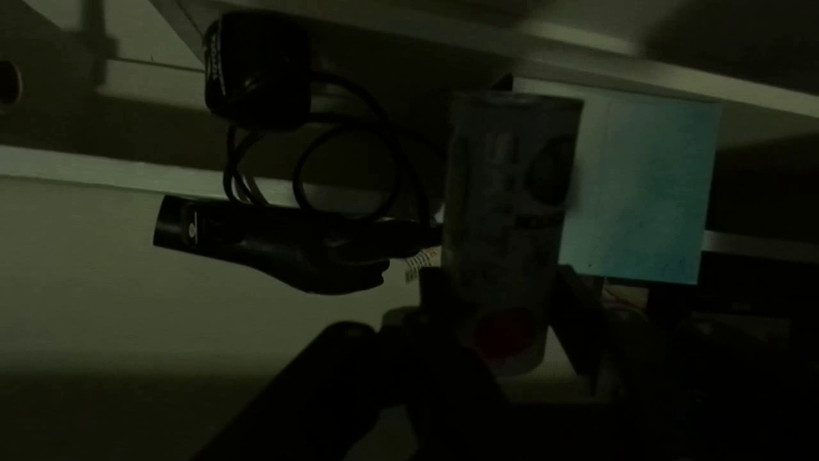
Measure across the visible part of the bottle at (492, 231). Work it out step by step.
Physical size ~ 3.7 cm
Opposite edges: (443, 224), (560, 241)
Size in pixels = sqrt((560 - 443)**2 + (241 - 224)**2) = 118 px
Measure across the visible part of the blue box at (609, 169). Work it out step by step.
Physical size ~ 10.6 cm
Opposite edges: (596, 275), (619, 92)
Size in pixels = sqrt((619 - 596)**2 + (275 - 92)**2) = 184 px
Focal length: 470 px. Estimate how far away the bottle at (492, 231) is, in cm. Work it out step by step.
Depth = focal length * physical size / size in pixels = 470 * 3.7 / 118 = 14.7 cm
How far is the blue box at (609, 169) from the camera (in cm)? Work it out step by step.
Depth = focal length * physical size / size in pixels = 470 * 10.6 / 184 = 27.1 cm
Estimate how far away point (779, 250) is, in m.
0.475
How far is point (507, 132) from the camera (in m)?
0.133
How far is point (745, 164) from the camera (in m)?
0.461
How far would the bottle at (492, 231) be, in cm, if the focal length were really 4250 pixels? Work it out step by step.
Depth = focal length * physical size / size in pixels = 4250 * 3.7 / 118 = 133.3 cm
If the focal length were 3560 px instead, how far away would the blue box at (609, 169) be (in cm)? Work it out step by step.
Depth = focal length * physical size / size in pixels = 3560 * 10.6 / 184 = 205.1 cm
